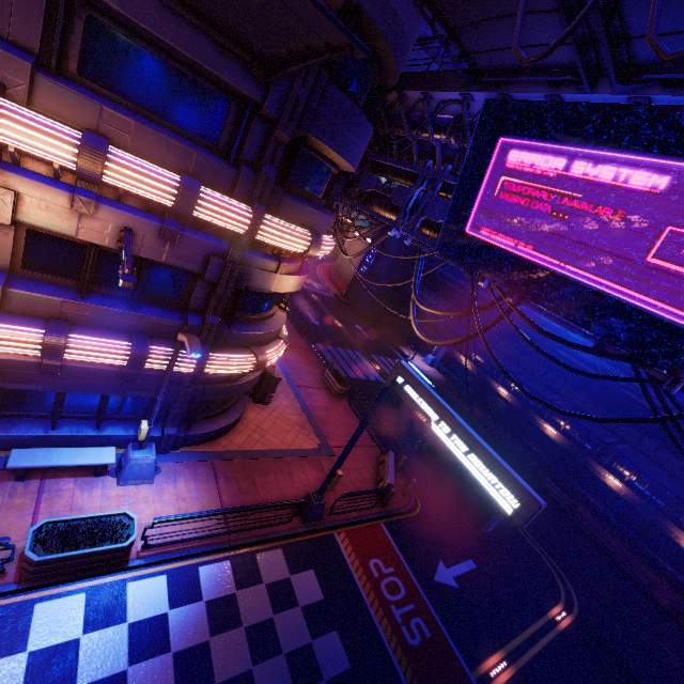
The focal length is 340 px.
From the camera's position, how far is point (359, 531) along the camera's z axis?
13984 millimetres

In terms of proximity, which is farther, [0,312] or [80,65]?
[0,312]

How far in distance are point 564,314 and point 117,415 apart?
46.3ft

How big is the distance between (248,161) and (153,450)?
9481 mm

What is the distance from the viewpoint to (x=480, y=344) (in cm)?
3059

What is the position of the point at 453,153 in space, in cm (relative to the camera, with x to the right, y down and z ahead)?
(428, -722, 1309)

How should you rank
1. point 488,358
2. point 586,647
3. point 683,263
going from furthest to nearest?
1. point 488,358
2. point 586,647
3. point 683,263

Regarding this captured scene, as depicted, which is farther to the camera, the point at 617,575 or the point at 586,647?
the point at 617,575

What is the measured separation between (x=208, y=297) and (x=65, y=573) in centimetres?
786

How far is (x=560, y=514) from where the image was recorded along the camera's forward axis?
909 inches

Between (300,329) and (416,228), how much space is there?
670 inches

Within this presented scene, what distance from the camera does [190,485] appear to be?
1202cm

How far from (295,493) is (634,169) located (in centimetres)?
1422

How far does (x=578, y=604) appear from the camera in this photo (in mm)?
16344

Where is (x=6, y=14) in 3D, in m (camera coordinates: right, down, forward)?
(-6.16, -6.02, 6.29)

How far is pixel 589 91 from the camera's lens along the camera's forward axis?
25.0 ft

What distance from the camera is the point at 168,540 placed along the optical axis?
33.3 ft

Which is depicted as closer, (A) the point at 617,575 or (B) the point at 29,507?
(B) the point at 29,507

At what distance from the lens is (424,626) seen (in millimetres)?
11781

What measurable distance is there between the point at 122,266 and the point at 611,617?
24985 millimetres

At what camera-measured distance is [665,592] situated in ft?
67.1

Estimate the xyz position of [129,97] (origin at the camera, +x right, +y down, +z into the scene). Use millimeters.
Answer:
(-4861, -5595, 7836)

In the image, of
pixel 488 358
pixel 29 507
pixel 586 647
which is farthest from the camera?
pixel 488 358
